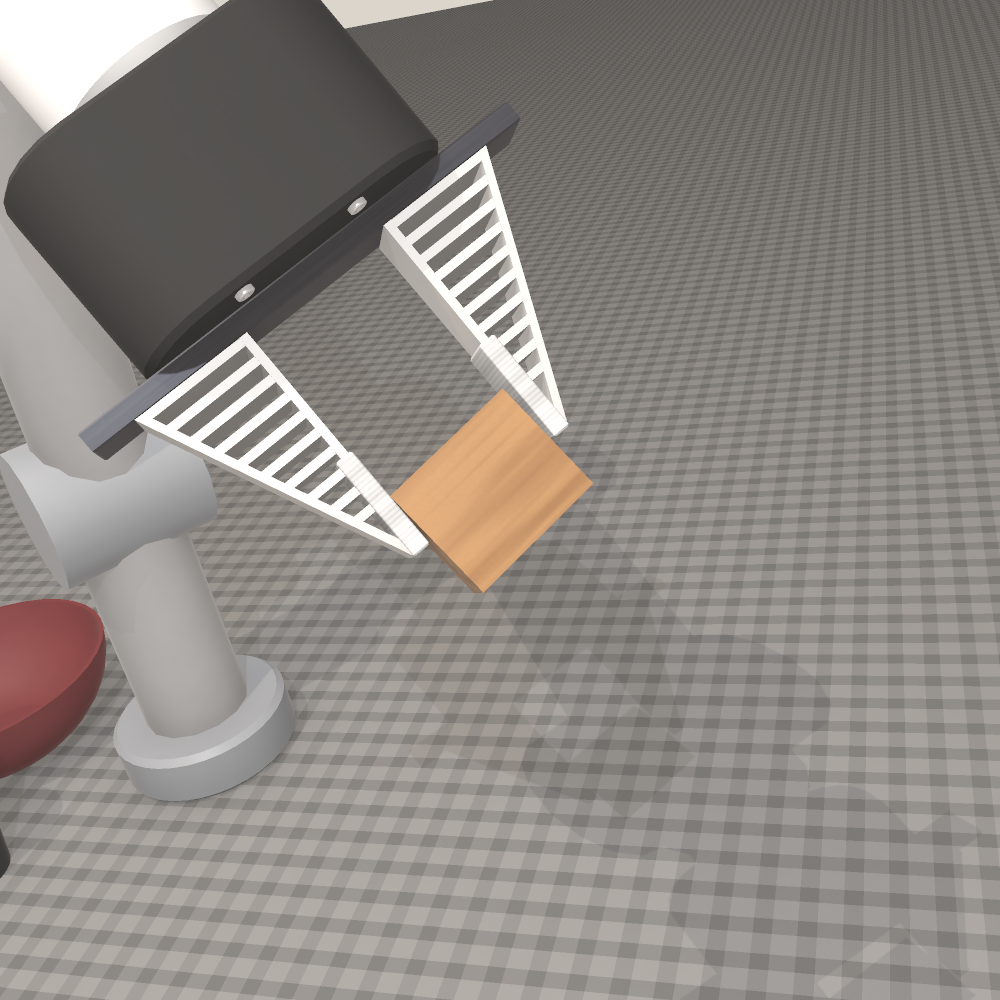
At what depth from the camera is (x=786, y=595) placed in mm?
817

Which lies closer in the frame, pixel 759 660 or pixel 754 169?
pixel 759 660

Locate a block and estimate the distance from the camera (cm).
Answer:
(490,492), 29.3 cm

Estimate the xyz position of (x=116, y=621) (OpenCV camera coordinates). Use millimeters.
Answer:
(-232, 73, 717)

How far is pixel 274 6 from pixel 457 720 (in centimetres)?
55.7

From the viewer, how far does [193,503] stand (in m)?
0.697

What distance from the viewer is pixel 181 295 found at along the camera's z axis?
0.880 ft

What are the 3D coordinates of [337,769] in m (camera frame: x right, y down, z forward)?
(-0.103, 0.171, 0.752)

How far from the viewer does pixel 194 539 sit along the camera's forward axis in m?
1.076

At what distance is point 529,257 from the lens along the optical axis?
1.615 meters

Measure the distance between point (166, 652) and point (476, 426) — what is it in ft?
1.601

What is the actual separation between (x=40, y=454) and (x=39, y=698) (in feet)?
0.986

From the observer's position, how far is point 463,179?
302 mm

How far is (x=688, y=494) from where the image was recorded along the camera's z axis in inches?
37.99

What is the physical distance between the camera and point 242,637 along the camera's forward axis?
913mm

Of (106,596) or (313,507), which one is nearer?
(313,507)

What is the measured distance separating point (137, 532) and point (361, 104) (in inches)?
17.87

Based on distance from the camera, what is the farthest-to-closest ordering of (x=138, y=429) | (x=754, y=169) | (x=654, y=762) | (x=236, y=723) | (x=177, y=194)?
1. (x=754, y=169)
2. (x=236, y=723)
3. (x=654, y=762)
4. (x=138, y=429)
5. (x=177, y=194)
